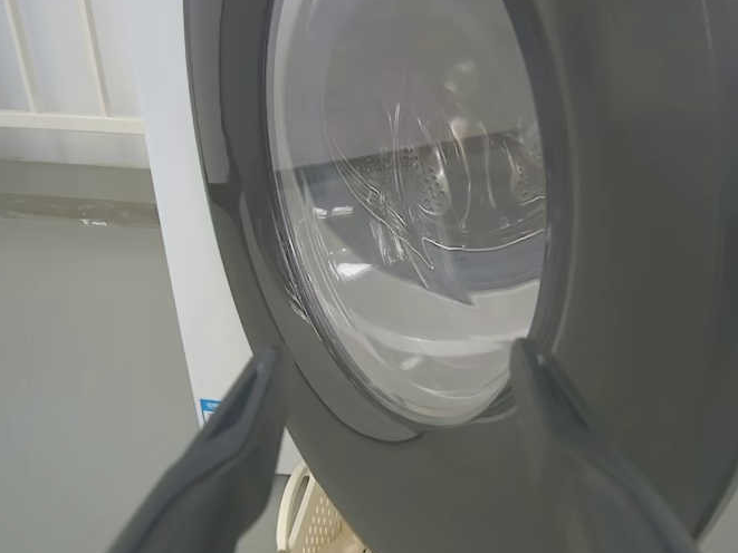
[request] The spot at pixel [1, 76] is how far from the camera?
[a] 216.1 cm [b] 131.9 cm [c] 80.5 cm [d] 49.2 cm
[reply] b
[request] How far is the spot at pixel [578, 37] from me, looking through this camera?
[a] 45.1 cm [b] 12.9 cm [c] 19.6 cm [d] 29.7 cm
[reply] b
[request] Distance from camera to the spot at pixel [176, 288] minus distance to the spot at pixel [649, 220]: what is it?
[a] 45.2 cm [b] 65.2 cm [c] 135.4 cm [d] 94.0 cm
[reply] a
